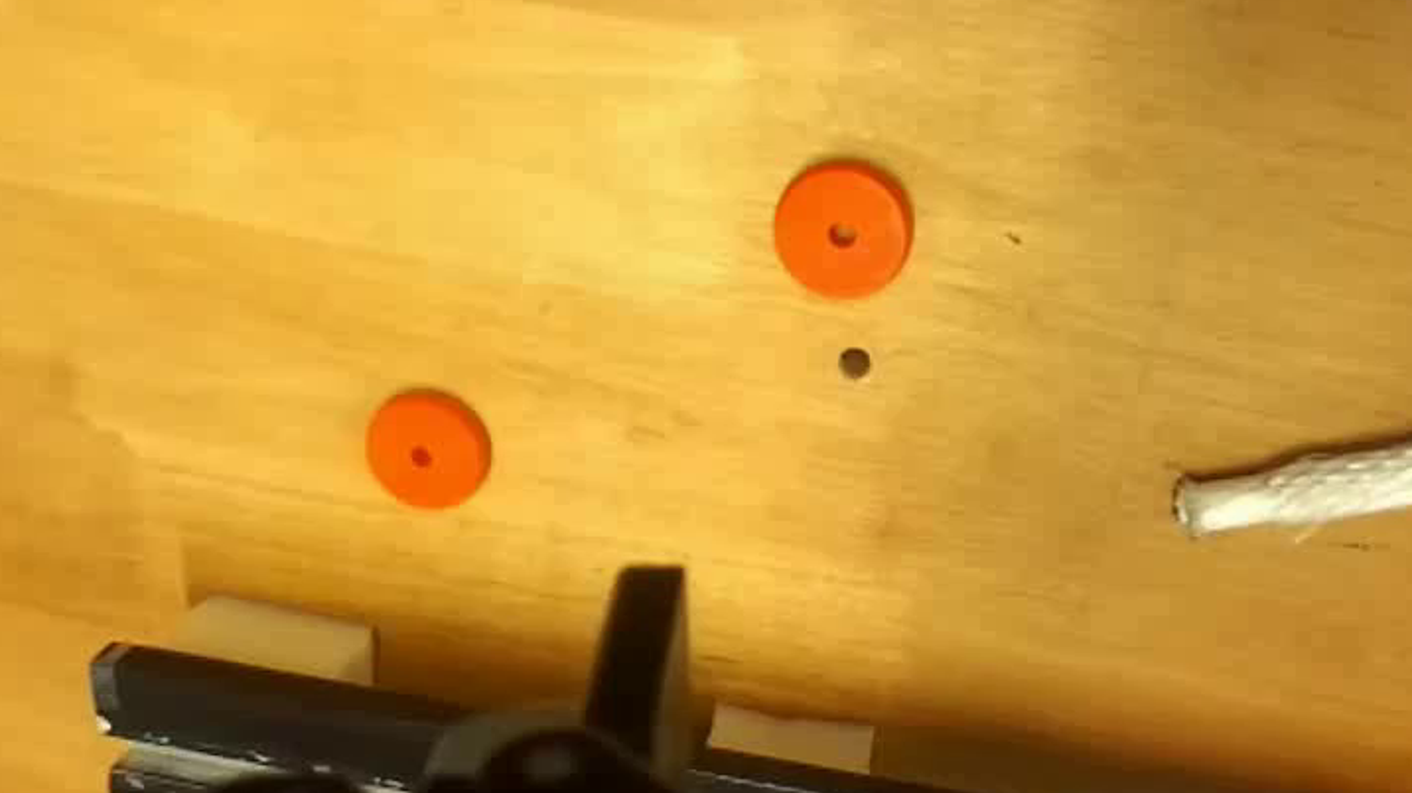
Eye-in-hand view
width (the orange disc at 847,214): 1.4 inches
